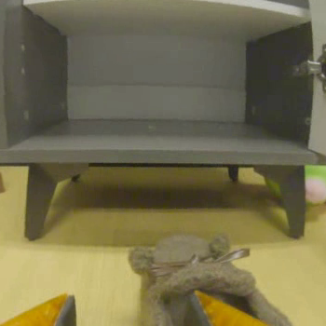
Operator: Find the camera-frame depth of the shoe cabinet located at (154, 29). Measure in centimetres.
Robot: 43.4 centimetres
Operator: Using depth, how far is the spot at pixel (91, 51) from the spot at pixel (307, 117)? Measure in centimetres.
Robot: 37.3 centimetres
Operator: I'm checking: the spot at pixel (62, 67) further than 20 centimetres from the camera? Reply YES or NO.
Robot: YES
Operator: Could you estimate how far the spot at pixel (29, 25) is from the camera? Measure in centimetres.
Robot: 31.2 centimetres
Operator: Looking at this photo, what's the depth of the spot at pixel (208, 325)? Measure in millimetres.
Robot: 109 millimetres
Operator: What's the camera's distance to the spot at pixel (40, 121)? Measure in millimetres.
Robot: 381 millimetres
